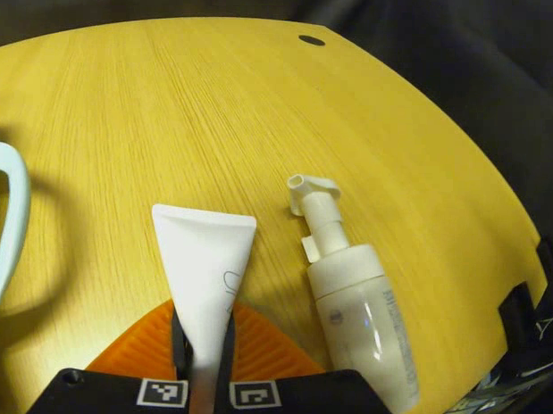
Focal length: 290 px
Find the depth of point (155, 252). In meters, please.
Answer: 0.166
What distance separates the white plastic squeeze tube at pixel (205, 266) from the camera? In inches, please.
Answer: 5.2
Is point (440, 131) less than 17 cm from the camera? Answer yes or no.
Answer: No.
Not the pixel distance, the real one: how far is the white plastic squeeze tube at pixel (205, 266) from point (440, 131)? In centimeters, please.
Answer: 41.6
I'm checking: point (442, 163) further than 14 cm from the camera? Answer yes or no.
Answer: Yes.
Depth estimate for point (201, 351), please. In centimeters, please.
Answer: 10.1
